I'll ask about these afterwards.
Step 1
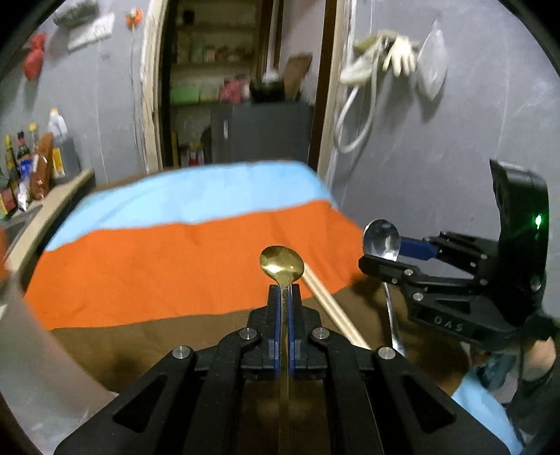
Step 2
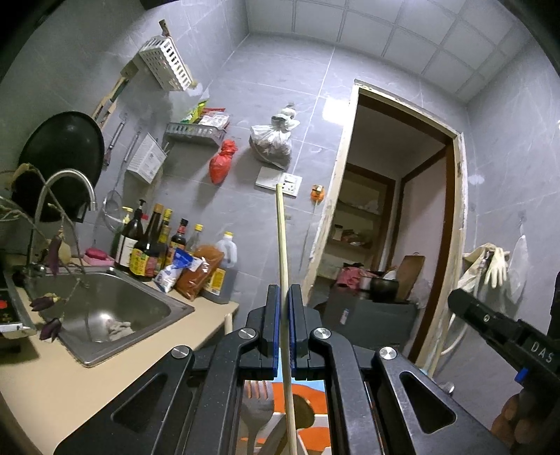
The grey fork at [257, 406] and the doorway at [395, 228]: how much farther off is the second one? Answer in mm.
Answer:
1825
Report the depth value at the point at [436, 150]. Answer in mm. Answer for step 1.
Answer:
528
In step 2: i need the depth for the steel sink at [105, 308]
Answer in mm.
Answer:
479
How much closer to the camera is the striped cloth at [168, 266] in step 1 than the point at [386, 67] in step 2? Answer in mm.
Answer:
712
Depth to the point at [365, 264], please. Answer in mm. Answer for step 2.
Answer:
2113
